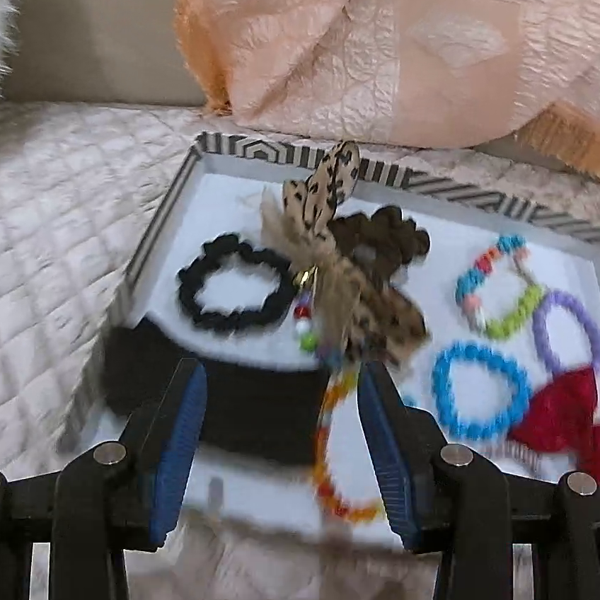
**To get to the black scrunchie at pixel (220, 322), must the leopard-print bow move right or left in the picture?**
Left

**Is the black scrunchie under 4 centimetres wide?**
No

